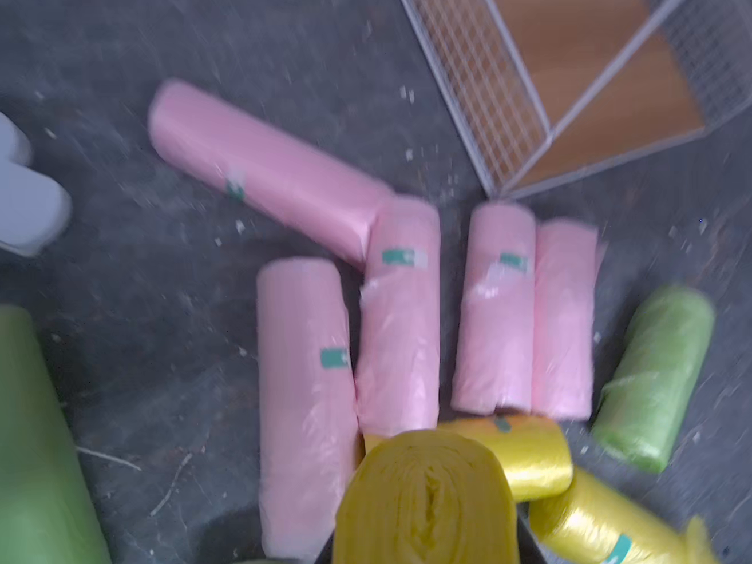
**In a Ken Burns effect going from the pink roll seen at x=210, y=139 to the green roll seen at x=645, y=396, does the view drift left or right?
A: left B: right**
B

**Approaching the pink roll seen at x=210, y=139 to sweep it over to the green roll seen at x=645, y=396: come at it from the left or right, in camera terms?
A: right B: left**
B

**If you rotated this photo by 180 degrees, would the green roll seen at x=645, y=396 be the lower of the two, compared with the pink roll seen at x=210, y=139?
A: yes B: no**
B

